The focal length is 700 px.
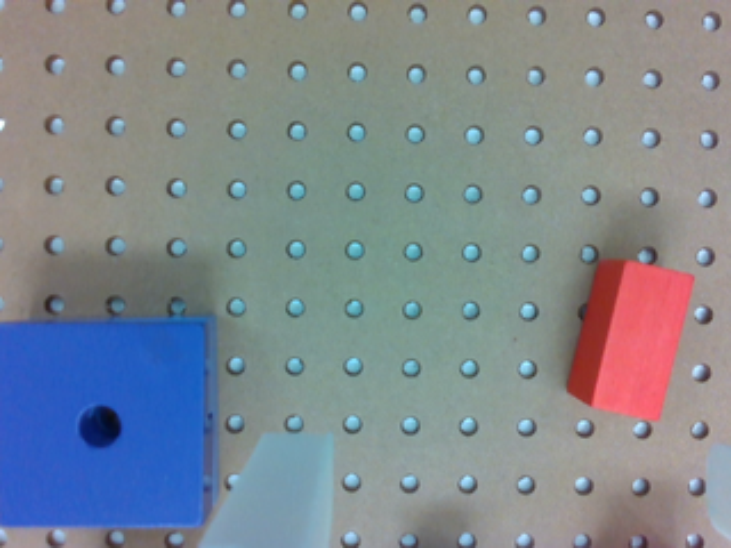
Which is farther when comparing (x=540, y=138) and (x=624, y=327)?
(x=540, y=138)

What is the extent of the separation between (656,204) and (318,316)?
0.154 meters

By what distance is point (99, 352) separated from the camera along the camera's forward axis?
27.1cm

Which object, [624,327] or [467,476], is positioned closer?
[624,327]

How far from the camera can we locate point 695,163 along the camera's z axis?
30.5cm

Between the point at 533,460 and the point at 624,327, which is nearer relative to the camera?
the point at 624,327

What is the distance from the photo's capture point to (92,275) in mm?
300

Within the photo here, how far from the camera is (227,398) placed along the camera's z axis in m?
0.303

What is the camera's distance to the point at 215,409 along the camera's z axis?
0.296m

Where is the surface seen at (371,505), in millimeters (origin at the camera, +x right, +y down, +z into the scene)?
(2, 102, 306)

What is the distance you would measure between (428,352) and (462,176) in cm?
7.8

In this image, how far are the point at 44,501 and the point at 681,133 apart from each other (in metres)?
0.301

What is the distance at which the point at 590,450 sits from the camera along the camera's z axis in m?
0.308

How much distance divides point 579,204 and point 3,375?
0.243 metres

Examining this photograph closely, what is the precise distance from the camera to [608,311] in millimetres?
281

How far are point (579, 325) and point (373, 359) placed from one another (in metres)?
0.091

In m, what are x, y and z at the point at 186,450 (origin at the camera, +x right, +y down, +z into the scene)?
(-0.070, 0.069, 0.273)

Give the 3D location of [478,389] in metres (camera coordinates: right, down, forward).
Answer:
(0.049, 0.051, 0.305)

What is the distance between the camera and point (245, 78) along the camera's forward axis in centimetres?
29.8

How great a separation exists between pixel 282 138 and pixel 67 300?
0.375ft

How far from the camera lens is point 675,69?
0.995ft
